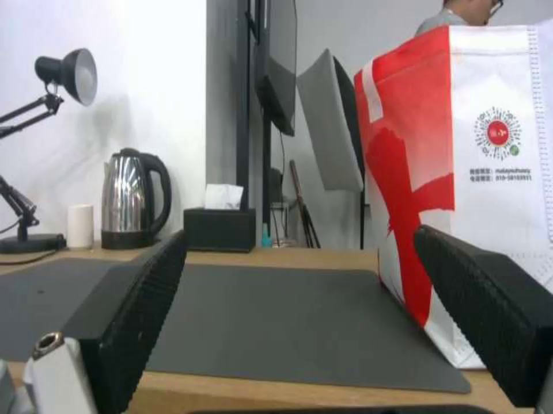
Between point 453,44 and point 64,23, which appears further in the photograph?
point 64,23

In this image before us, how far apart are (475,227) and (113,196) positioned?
2.883 feet

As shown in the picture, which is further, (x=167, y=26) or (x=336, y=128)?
(x=336, y=128)

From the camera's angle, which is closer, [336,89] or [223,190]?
[223,190]

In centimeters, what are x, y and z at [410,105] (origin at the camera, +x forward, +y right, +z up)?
(32.7, 15.0, 9.1)

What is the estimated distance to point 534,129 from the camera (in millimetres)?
285

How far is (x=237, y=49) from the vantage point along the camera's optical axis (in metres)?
1.01

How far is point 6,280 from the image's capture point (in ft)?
1.76

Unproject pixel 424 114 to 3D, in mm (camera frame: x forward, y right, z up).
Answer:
(315, 161, 80)

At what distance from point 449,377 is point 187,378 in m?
0.26

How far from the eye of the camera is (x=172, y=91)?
93.6 cm

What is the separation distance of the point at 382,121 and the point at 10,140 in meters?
1.32

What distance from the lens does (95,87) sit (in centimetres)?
84.4

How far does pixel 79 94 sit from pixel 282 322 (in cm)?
77.0

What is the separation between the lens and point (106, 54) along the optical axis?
95.8 centimetres

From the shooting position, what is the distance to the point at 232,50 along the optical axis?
113.5 cm

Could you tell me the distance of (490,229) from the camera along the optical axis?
284mm

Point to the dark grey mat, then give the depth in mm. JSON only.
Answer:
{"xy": [277, 322], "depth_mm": 390}

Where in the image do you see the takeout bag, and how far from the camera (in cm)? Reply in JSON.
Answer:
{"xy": [461, 172], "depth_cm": 29.1}
